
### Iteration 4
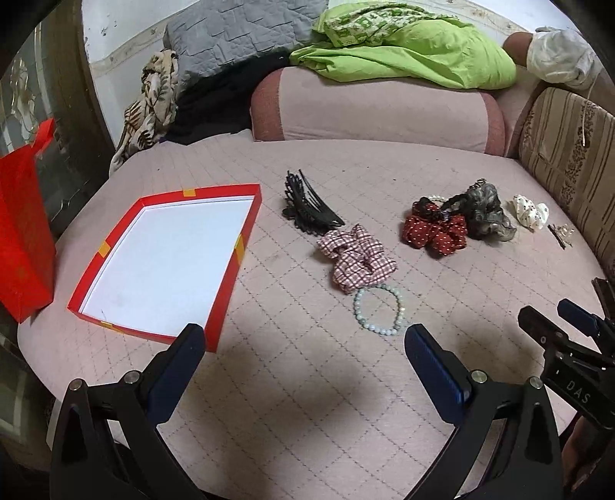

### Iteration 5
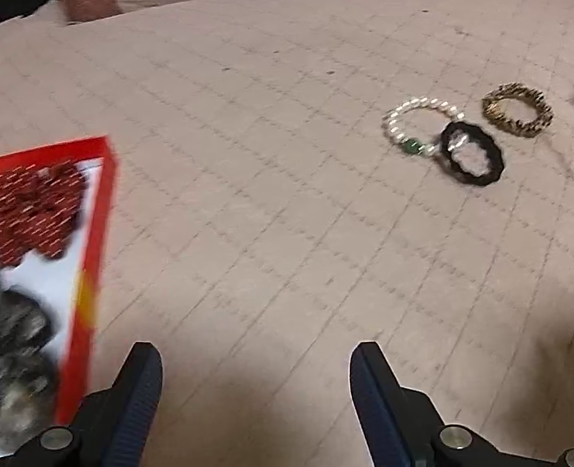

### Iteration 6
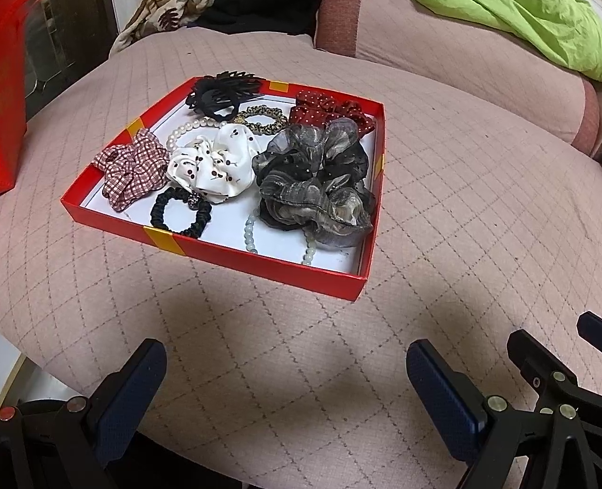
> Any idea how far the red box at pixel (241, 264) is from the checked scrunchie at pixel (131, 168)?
141 mm
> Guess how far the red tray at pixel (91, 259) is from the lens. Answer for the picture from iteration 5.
253 mm
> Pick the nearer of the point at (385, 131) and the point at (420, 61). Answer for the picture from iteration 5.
The point at (385, 131)
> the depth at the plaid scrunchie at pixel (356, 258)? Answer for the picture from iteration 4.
241 mm
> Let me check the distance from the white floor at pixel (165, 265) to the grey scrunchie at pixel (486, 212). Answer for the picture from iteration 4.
464 mm
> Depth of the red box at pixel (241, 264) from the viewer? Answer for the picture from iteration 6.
190 mm
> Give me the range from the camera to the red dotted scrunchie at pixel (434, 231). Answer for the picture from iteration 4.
266 mm
